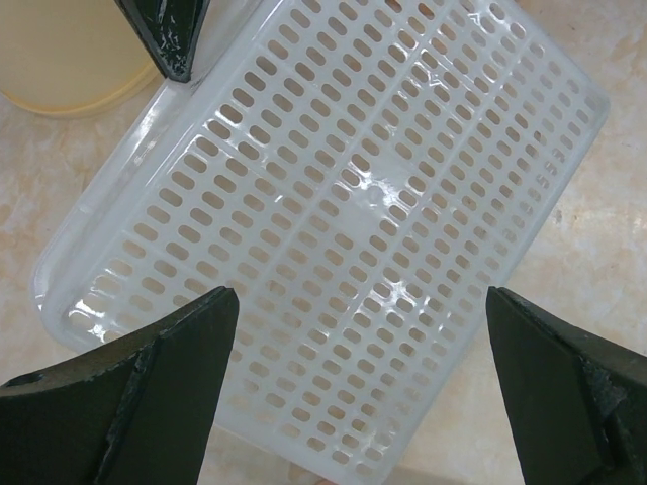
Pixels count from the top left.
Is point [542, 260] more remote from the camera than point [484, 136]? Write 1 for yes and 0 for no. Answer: 1
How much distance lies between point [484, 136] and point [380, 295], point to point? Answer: 10.0 cm
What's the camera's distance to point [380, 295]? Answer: 21.9 cm
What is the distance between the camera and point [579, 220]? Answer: 33.7 cm
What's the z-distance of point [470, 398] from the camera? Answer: 32.8 cm
